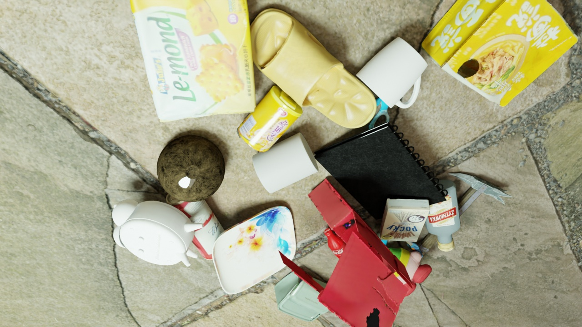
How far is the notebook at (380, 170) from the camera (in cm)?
81.1
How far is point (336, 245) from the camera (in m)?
0.922
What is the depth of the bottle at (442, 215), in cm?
89.2
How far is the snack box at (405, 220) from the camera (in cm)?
87.7
